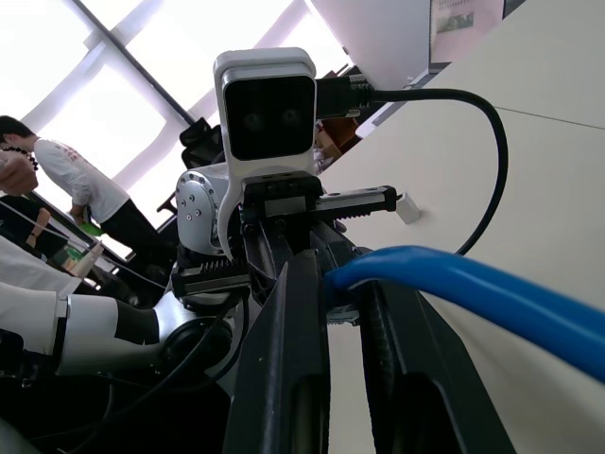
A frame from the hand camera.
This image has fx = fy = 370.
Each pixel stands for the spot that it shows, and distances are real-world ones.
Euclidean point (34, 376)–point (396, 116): 0.65 m.
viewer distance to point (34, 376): 0.29 m.
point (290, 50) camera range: 0.16 m.
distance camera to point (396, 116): 0.69 m.
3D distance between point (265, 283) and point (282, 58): 0.09 m.
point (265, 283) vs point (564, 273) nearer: Point (265, 283).
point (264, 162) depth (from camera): 0.18 m.
